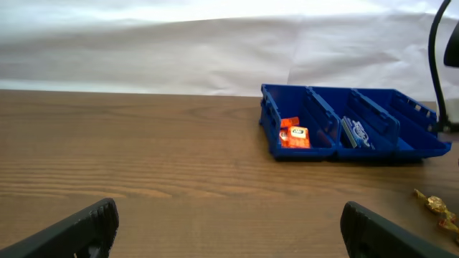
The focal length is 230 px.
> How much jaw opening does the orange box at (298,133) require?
3.5 cm.
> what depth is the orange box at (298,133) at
41.3 cm.
